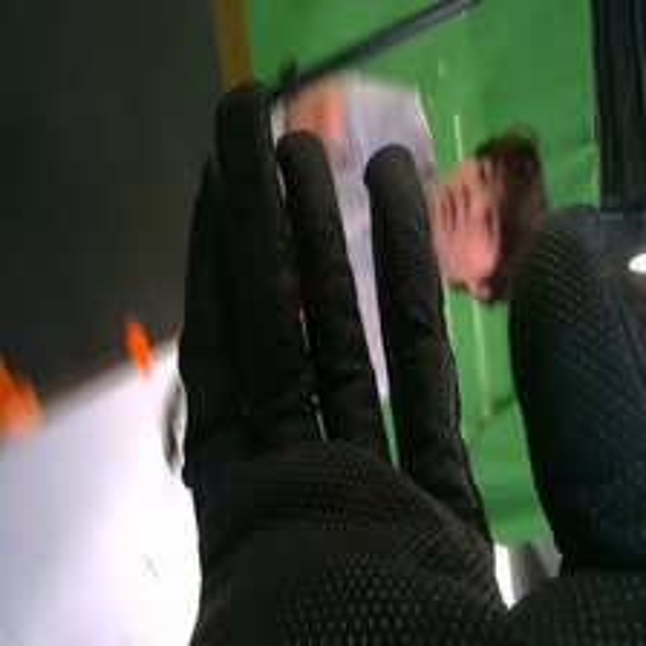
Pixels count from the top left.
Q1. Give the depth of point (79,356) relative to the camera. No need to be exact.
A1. 17cm

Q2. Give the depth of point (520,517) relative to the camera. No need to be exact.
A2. 124cm

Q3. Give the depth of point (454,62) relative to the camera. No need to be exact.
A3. 114cm

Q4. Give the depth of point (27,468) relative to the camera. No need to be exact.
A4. 14cm

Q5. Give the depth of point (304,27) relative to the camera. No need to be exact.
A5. 112cm

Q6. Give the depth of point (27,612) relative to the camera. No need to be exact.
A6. 14cm

